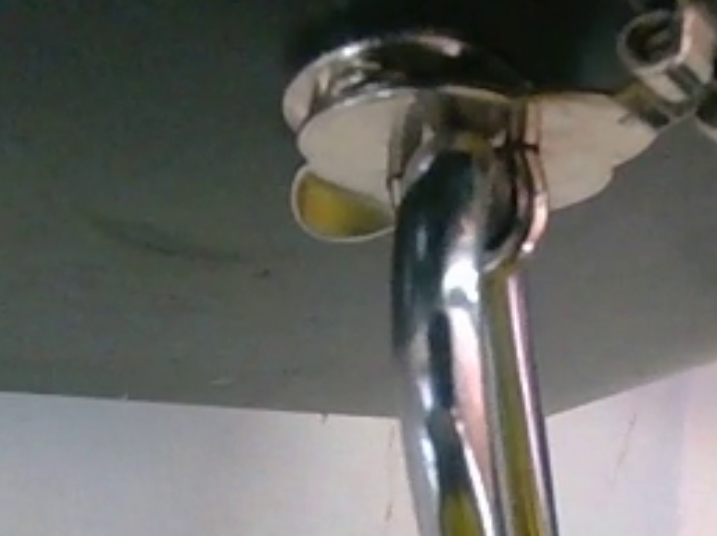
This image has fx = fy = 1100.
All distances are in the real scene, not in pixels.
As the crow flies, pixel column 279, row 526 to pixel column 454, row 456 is 148 mm.
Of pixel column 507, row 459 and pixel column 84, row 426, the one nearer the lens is pixel column 507, row 459.
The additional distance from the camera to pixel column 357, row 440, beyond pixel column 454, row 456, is 162 mm.
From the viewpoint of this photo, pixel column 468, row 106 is 64 mm away.
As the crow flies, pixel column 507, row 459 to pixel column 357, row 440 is 162 mm.
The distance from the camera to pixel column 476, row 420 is 64 mm.
